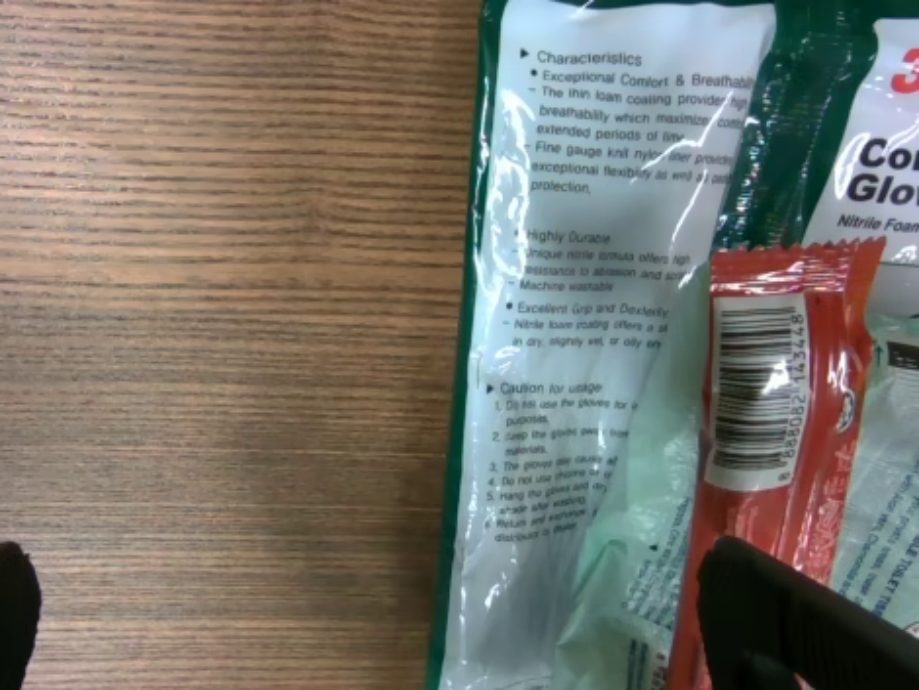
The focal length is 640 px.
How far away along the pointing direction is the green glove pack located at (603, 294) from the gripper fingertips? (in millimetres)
56 millimetres.
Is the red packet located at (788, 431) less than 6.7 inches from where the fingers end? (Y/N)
Y.
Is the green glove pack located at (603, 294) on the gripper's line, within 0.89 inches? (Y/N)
N.
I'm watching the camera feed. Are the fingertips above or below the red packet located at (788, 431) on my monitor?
Below.
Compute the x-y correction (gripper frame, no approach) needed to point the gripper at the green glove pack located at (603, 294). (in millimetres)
51 millimetres right / 24 millimetres up.
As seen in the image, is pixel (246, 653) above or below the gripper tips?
Below.
